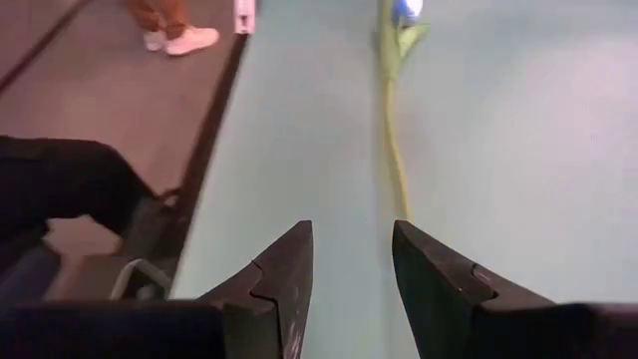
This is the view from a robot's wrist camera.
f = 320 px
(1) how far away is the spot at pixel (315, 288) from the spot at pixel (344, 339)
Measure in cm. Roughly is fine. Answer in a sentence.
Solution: The actual distance between the spot at pixel (344, 339) and the spot at pixel (315, 288) is close to 3 centimeters.
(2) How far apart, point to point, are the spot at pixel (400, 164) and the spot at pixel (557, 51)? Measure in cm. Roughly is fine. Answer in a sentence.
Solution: The distance of the spot at pixel (400, 164) from the spot at pixel (557, 51) is about 24 centimeters.
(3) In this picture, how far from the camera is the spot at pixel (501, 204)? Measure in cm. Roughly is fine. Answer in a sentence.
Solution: In camera coordinates, the spot at pixel (501, 204) has a depth of 24 centimeters.
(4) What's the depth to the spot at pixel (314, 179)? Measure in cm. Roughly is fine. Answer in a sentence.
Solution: From the viewpoint of this photo, the spot at pixel (314, 179) is 25 centimeters away.
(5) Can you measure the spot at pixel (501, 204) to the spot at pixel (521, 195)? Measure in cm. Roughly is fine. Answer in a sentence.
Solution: Going straight from the spot at pixel (501, 204) to the spot at pixel (521, 195) covers 2 centimeters.
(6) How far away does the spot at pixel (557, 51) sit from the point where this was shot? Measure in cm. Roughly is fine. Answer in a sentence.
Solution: Measured from the camera, the spot at pixel (557, 51) is 34 centimeters away.
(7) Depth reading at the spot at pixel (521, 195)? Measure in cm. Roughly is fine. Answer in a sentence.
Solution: The spot at pixel (521, 195) is at a depth of 24 centimeters.
